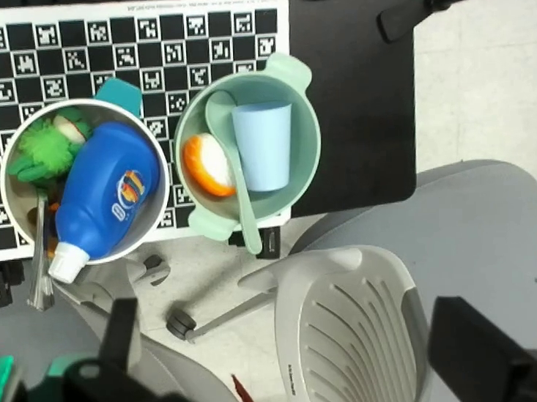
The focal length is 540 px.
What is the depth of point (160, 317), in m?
1.41
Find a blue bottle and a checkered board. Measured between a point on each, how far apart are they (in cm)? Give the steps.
Blue bottle: pixel (113, 179), depth: about 45.3 cm
Checkered board: pixel (8, 61), depth: about 48.6 cm
Difference across the image: about 15.0 cm
Depth difference = 48.6 - 45.3 = 3.3 cm
Distance = sqrt(difference across the image^2 + depth difference^2) = sqrt(15.0^2 + 3.3^2) = 15.4 cm
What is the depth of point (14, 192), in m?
0.48
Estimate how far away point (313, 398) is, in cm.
80.8
